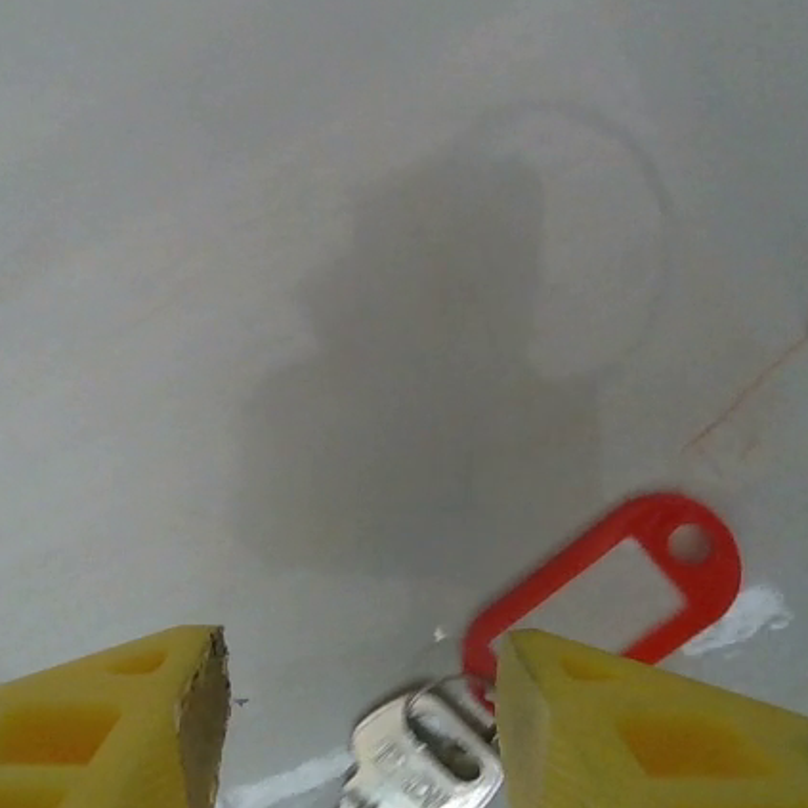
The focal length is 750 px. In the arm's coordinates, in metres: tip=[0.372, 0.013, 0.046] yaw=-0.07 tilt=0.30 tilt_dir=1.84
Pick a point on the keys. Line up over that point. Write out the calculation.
Keys: at (413, 778)
Going straight down, the gripper lands at: (381, 562)
Error right in the image: about 0.006 m
Error up in the image: about -0.041 m
Image right, in the arm's axes = (cos(yaw), sin(yaw)) = (cos(-0.07), sin(-0.07)) = (0.998, -0.070)
Image up, in the arm's axes = (-sin(yaw), cos(yaw)) = (0.070, 0.998)
Move = error right * image right + error up * image up = 0.006 * (0.998, -0.070) + (-0.041) * (0.070, 0.998) = (0.003, -0.041) m
Goal = tip + move = (0.372, 0.013) + (0.003, -0.041) = (0.375, -0.028) m
Distance to move = sqrt(0.003^2 + (-0.041)^2) = 0.041 m
Lined up before moving (within 0.02 m)? 0.041 >= 0.02, so no
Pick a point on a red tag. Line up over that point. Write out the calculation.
Red tag: at (614, 583)
Going straight down, the gripper lands at: (381, 562)
Error right in the image: about 0.038 m
Error up in the image: about -0.001 m
Image right, in the arm's axes = (cos(yaw), sin(yaw)) = (cos(-0.07), sin(-0.07)) = (0.998, -0.070)
Image up, in the arm's axes = (-sin(yaw), cos(yaw)) = (0.070, 0.998)
Move = error right * image right + error up * image up = 0.038 * (0.998, -0.070) + (-0.001) * (0.070, 0.998) = (0.038, -0.004) m
Goal = tip + move = (0.372, 0.013) + (0.038, -0.004) = (0.410, 0.009) m
Distance to move = sqrt(0.038^2 + (-0.004)^2) = 0.038 m
Lined up before moving (within 0.02 m)? 0.038 >= 0.02, so no
